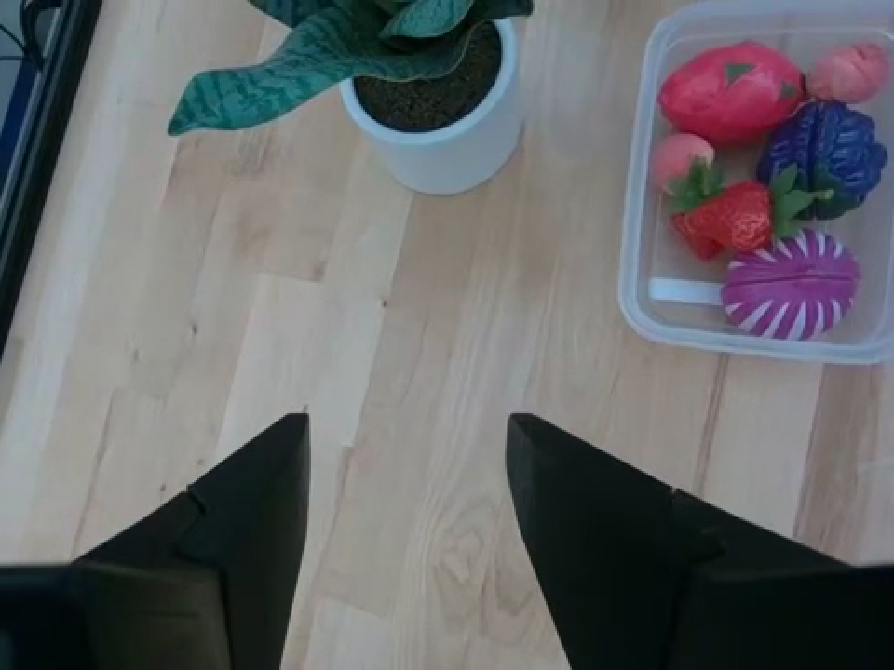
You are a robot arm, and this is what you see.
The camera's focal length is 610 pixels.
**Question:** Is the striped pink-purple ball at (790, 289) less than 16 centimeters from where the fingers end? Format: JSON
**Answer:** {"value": false}

